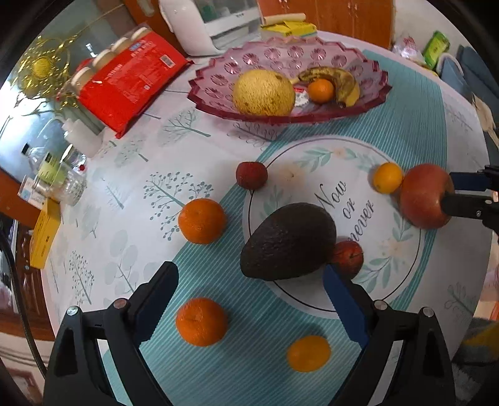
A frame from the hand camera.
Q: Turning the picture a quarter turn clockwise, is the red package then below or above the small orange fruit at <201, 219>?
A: above
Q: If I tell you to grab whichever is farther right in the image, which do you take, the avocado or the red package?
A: the avocado
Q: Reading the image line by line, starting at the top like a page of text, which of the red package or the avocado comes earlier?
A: the red package
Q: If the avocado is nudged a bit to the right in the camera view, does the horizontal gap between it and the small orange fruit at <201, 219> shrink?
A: no
